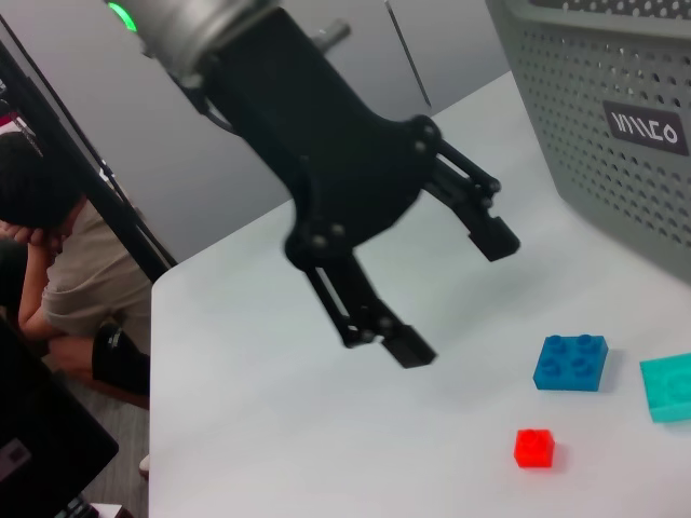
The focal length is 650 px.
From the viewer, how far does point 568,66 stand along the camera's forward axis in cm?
34.8

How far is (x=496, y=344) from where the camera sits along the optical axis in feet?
1.293

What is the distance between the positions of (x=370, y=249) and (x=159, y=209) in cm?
40.2

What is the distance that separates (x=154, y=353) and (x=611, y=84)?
43.9 centimetres

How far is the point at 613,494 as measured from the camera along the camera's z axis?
0.940ft

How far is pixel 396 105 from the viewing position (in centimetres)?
83.4

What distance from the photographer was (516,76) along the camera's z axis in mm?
423

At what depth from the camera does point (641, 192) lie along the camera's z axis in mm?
349

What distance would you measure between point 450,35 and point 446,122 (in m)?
0.162

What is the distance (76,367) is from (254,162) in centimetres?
85.4

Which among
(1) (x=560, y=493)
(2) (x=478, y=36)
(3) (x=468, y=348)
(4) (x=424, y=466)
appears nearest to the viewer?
(1) (x=560, y=493)

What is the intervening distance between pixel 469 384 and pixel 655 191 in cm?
14.4

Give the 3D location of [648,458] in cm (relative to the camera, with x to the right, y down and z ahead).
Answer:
(13.1, 8.7, 29.3)

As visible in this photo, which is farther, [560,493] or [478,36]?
[478,36]

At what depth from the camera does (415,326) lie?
1.460 feet

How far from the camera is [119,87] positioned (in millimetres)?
775

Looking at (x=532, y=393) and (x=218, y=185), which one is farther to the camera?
(x=218, y=185)

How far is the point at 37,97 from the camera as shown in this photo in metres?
0.919

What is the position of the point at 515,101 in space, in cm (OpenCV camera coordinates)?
(16.5, -16.3, 66.6)

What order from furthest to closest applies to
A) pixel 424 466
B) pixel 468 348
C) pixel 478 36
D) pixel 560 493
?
pixel 478 36, pixel 468 348, pixel 424 466, pixel 560 493

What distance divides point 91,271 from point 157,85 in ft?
2.266

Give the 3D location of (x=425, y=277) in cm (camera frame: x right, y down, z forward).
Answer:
(5.5, 1.2, 48.5)
